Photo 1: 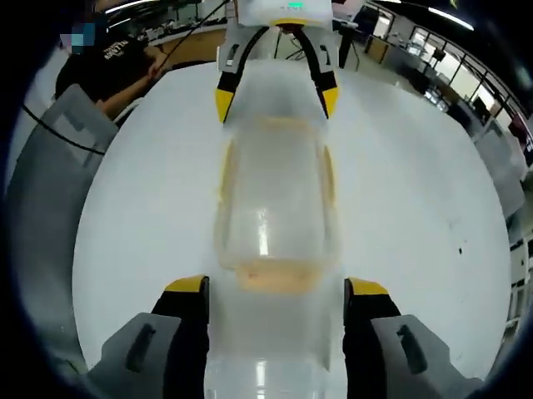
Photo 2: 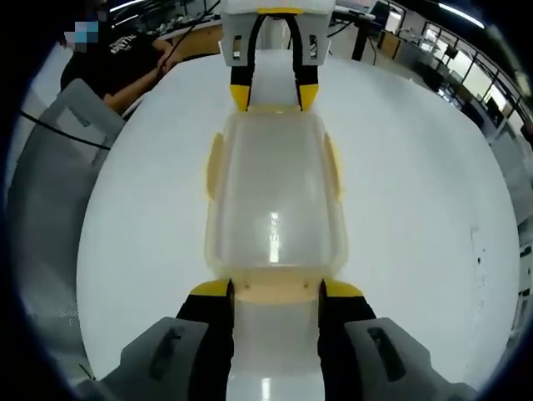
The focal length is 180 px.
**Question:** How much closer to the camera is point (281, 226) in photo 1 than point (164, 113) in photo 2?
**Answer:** 5.1 cm

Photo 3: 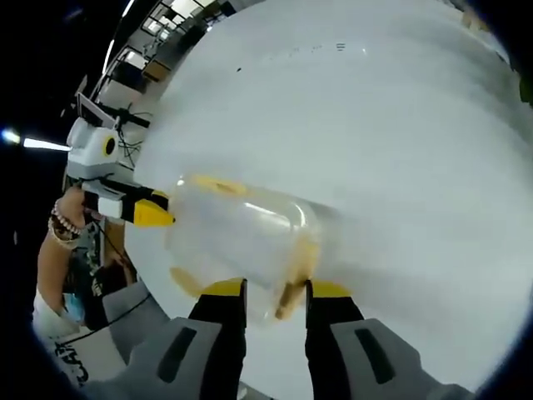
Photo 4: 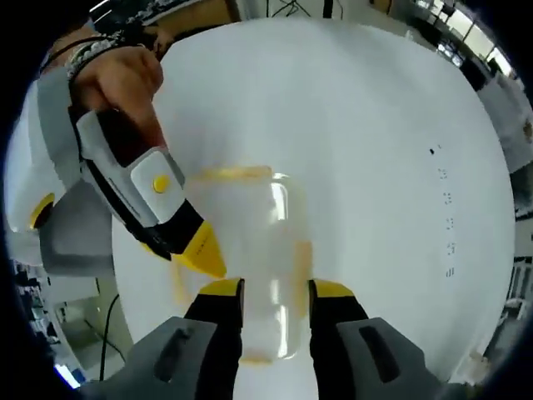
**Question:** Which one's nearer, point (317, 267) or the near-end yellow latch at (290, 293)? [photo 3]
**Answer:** the near-end yellow latch at (290, 293)

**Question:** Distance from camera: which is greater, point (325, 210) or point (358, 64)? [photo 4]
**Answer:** point (358, 64)

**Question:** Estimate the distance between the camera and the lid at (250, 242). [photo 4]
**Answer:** 20.3 cm

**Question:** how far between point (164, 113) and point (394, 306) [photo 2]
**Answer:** 37.4 cm

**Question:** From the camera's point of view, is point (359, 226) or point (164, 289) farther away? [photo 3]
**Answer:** point (164, 289)

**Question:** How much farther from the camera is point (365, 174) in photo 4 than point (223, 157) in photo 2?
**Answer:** 4.4 cm

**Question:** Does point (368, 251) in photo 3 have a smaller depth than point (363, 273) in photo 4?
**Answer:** yep

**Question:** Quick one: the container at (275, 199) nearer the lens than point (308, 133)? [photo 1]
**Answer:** yep

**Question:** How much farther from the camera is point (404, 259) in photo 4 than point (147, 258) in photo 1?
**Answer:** 4.6 cm

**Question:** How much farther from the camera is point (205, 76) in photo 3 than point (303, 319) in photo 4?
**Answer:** 18.6 cm

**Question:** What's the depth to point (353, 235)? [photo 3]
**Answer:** 16.1 cm

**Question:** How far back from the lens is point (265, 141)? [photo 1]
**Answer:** 20.3 cm

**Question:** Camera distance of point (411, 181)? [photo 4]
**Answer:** 19.7 cm

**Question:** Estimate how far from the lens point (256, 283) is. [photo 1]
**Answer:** 13.6 cm

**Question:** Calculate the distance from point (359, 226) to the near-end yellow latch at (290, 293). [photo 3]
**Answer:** 9.5 cm

